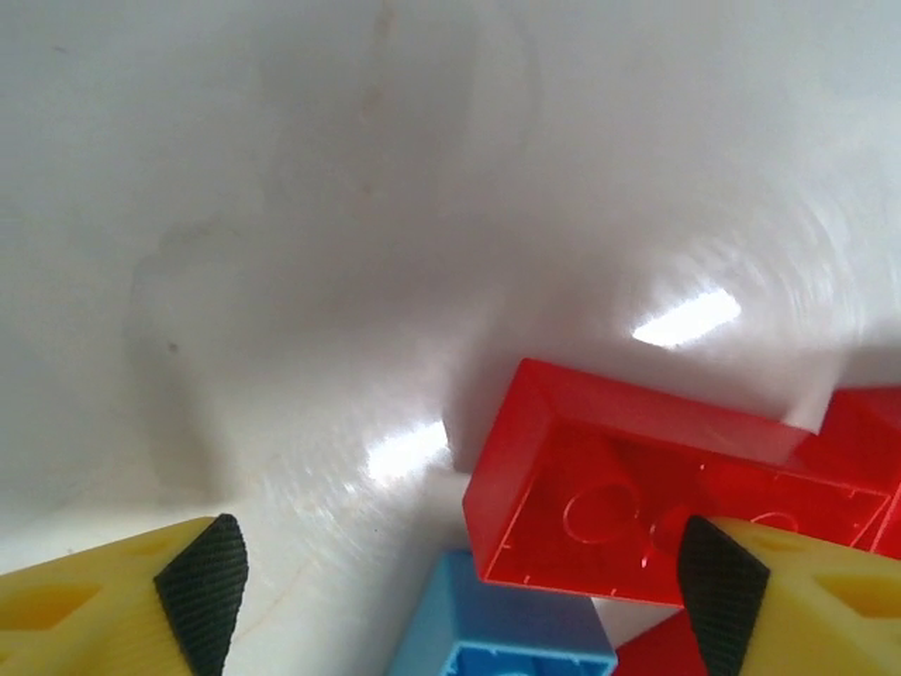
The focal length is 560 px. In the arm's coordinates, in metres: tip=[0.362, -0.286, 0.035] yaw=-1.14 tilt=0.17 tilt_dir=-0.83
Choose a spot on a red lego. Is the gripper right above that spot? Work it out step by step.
Red lego: pixel (596, 468)
Where the gripper would land: (455, 522)
Error right in the picture ≈ 0.021 m
Error up in the picture ≈ 0.015 m
Picture right, in the arm's axes = (cos(yaw), sin(yaw)) = (cos(-1.14), sin(-1.14)) = (0.418, -0.909)
Picture up, in the arm's axes = (-sin(yaw), cos(yaw)) = (0.909, 0.418)
Move = error right * picture right + error up * picture up = 0.021 * (0.418, -0.909) + 0.015 * (0.909, 0.418) = (0.022, -0.013) m
New position = tip + move = (0.362, -0.286) + (0.022, -0.013) = (0.384, -0.299) m
Distance to move = sqrt(0.022^2 + (-0.013)^2) = 0.026 m
Lined up (within 0.02 m)? 0.026 >= 0.02, so no
